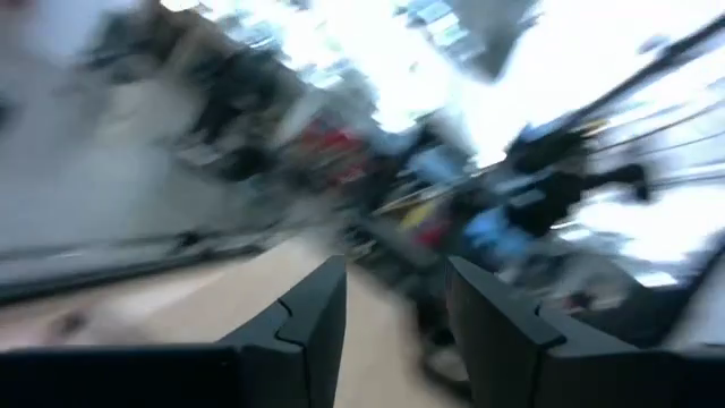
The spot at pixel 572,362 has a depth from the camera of 5 cm.
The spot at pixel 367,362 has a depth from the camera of 44 cm.
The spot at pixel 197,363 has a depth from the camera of 4 cm.
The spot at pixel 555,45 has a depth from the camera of 335 cm.
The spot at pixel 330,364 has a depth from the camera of 8 cm.
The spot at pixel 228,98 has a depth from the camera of 309 cm.
